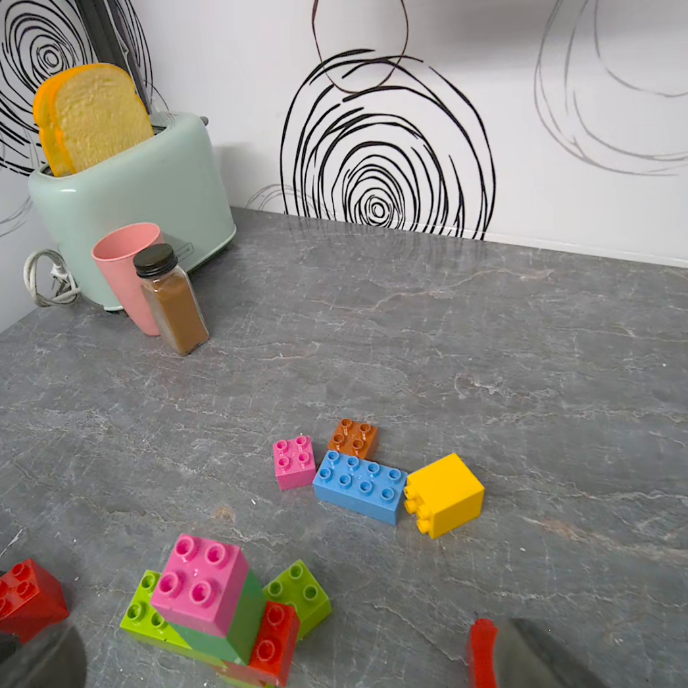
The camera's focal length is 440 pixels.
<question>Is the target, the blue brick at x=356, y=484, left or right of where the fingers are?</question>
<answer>Right</answer>
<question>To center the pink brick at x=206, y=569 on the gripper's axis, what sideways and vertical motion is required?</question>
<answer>Left: 3.8 centimetres / down: 6.5 centimetres</answer>
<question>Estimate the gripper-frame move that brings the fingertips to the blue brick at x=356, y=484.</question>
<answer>Right: 4.7 centimetres / down: 11.3 centimetres / forward: 19.8 centimetres</answer>
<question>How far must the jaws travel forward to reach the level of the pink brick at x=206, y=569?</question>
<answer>7.9 centimetres</answer>
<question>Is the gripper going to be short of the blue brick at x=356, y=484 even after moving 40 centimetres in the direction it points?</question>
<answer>No</answer>
